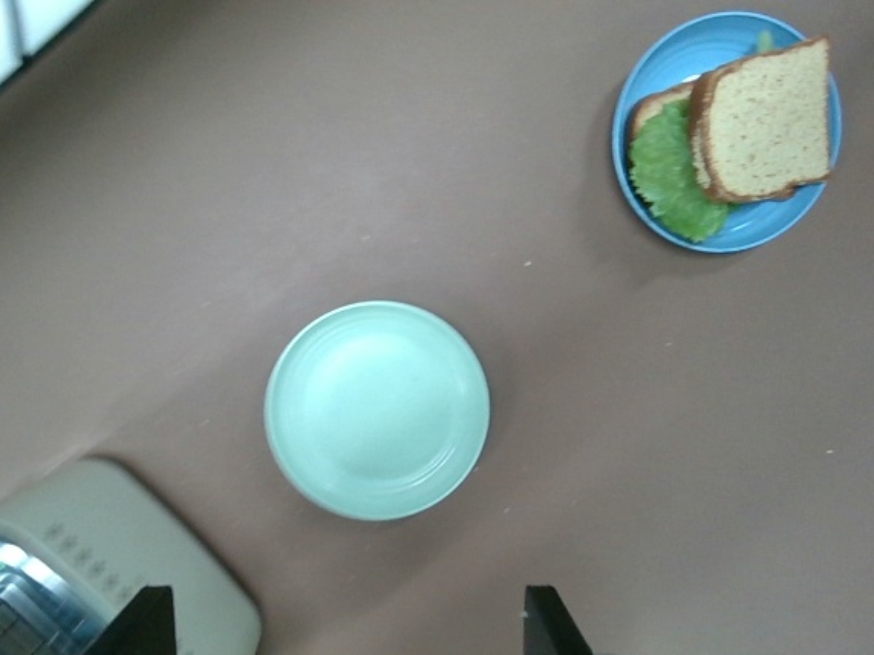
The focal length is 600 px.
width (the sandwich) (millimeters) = 112
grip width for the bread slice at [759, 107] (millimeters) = 111
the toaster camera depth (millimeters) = 381
